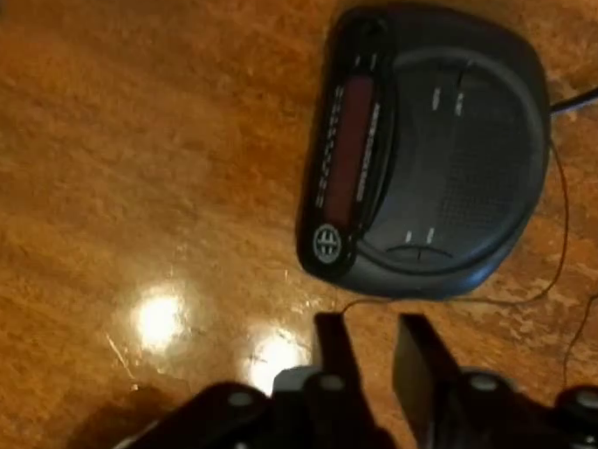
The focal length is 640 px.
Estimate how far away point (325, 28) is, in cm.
31.9
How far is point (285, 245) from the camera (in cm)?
35.2
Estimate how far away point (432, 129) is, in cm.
28.6
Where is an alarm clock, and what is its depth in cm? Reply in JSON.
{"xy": [467, 155], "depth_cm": 29.0}
